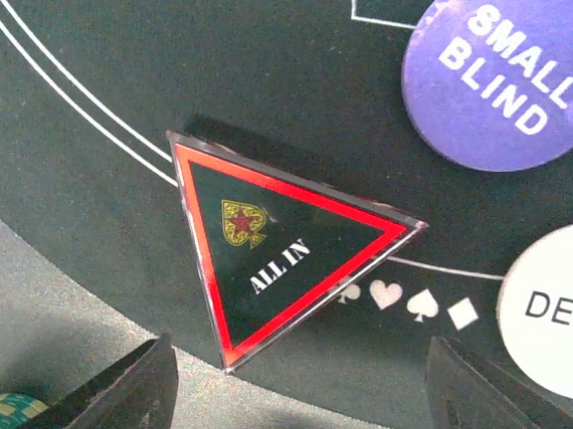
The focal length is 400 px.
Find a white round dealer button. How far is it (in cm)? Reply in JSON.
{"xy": [557, 302], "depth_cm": 9.8}
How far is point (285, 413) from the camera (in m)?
0.123
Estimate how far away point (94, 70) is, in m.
0.109
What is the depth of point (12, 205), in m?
0.121
